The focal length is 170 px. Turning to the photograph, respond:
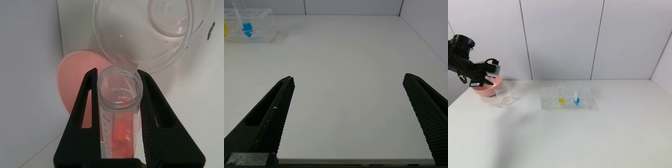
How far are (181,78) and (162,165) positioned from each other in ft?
0.645

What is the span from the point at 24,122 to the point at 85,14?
0.753ft

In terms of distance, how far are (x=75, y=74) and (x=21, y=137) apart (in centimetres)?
17.1

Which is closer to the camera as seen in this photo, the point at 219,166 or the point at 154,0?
the point at 154,0

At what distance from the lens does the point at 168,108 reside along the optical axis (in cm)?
8.9

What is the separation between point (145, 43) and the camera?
246mm

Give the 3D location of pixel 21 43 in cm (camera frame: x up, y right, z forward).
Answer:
(6.5, -14.6, 27.0)

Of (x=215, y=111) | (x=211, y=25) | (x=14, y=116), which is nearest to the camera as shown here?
(x=211, y=25)

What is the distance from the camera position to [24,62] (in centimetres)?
28.6

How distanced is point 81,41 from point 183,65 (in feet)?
0.587

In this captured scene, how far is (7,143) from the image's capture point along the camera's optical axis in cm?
30.7

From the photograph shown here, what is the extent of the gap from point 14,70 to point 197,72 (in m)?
0.274

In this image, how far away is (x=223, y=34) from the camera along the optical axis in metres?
0.194

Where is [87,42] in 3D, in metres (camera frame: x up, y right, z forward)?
(0.074, -0.045, 0.306)

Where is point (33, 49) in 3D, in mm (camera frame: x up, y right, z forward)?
(59, -136, 293)

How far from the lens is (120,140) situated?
0.132m

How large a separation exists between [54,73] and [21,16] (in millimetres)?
128

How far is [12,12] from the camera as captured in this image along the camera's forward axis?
0.244 metres

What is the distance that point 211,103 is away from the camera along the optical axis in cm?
23.5

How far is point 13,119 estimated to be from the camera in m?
0.303

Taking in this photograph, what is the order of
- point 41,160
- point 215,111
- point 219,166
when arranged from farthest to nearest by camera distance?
1. point 41,160
2. point 219,166
3. point 215,111

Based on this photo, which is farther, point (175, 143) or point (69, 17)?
point (69, 17)

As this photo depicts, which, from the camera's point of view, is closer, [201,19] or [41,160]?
[201,19]
